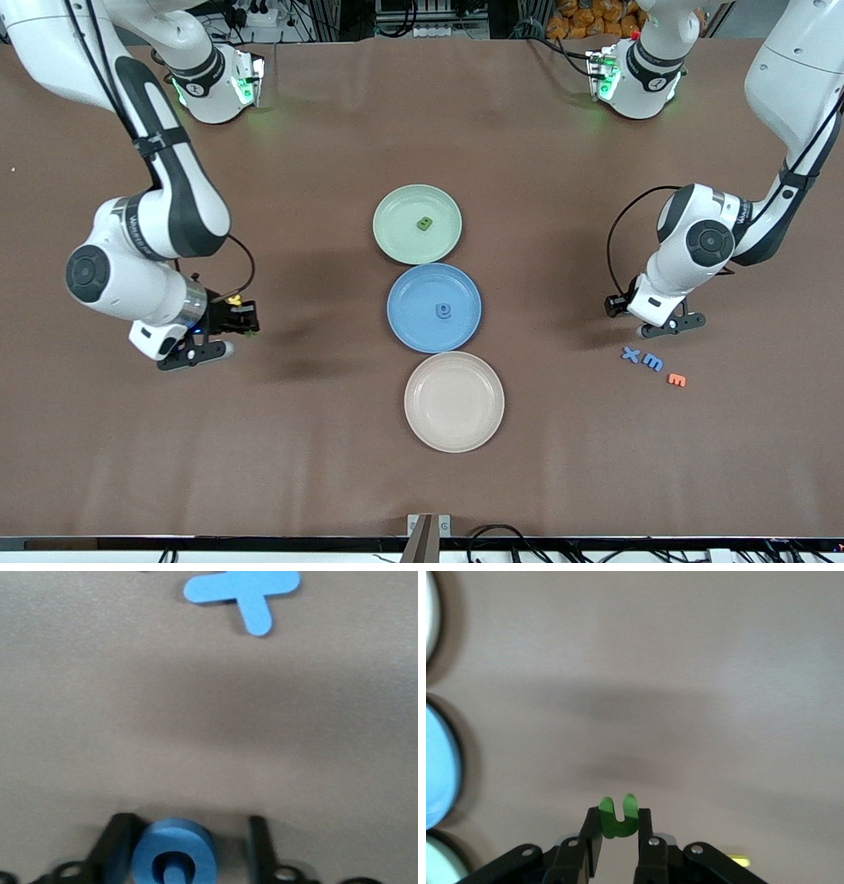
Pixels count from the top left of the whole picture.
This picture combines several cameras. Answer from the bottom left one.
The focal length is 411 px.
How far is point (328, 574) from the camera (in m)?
0.140
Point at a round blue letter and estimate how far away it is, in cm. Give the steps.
Location: (171, 862)
Endpoints: (131, 863), (216, 863)
Size in the image = 216 − 131 = 85 px
Actual size ≈ 3.1 cm
Distance = focal length × actual size ÷ size in the image = 411 × 3.1 ÷ 85 = 15.0 cm
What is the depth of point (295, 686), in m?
0.146
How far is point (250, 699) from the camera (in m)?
0.147
